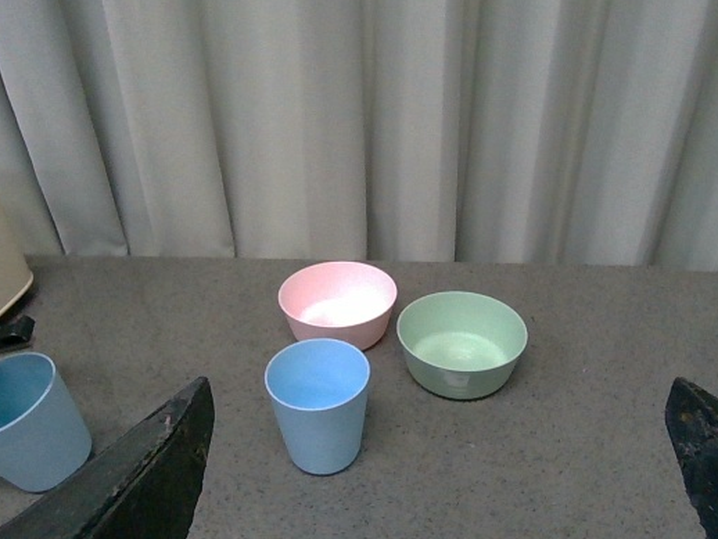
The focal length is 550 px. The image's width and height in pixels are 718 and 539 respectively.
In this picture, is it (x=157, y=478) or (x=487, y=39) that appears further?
(x=487, y=39)

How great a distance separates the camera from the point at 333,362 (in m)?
0.440

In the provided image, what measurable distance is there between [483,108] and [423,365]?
335 millimetres

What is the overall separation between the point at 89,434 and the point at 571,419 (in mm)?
396

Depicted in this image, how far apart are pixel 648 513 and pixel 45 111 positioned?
0.692 meters

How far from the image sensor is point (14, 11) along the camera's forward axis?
562 millimetres

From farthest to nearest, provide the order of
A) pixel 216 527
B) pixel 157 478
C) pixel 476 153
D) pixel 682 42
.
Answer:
pixel 476 153 > pixel 682 42 > pixel 216 527 > pixel 157 478

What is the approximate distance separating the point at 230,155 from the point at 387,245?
0.229 metres

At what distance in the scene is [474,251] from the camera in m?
0.736

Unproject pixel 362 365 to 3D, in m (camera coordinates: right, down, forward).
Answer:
(0.003, 0.072, 0.415)

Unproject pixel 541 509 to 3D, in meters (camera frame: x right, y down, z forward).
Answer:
(0.132, 0.173, 0.391)

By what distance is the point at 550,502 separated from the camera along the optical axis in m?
0.395

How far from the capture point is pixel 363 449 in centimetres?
44.5

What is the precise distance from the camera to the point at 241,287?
666mm

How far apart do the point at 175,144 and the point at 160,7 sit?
144 millimetres

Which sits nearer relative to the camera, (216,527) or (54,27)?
(216,527)

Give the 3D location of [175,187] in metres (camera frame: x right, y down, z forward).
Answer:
(-0.220, -0.098, 0.670)

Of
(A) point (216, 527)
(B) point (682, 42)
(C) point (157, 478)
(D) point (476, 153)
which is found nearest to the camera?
(C) point (157, 478)

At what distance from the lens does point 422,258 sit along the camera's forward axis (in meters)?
0.722

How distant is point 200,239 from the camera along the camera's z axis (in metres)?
0.718

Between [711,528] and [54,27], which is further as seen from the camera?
[54,27]

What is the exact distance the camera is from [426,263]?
712 mm

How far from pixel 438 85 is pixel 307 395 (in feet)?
1.182
